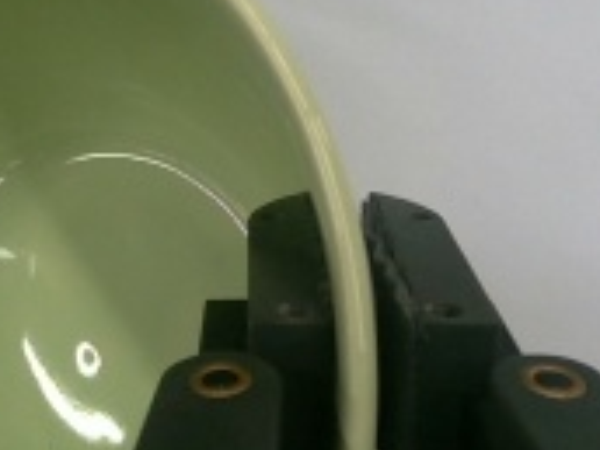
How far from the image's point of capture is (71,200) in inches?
5.44

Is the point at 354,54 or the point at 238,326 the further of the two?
the point at 354,54

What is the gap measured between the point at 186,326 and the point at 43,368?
0.028 meters

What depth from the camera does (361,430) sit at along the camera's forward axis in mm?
70

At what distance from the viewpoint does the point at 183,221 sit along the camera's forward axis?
138 millimetres

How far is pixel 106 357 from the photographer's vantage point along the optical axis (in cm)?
14.3

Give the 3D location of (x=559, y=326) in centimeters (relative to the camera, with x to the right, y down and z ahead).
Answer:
(7.6, 2.9, 22.4)

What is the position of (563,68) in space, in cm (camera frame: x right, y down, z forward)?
(9.5, -5.7, 27.6)

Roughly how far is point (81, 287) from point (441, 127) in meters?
0.160

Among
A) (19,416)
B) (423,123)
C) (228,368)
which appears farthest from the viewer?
(423,123)

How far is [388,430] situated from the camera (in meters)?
0.076

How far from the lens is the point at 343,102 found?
0.896 feet

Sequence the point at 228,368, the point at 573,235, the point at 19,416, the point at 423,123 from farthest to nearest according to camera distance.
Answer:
the point at 423,123
the point at 573,235
the point at 19,416
the point at 228,368

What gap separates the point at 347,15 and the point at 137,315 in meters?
0.189

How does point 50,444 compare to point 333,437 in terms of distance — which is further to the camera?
point 50,444

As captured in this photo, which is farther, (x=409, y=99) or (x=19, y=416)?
(x=409, y=99)

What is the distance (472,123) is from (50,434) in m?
0.180

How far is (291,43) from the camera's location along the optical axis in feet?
0.954

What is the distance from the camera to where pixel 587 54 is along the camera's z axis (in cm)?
27.9

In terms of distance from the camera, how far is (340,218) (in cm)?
7.4

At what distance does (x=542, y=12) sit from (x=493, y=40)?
24 mm

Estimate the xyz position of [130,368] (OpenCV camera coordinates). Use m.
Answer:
(-0.032, 0.027, 0.144)

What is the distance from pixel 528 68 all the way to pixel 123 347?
0.636ft
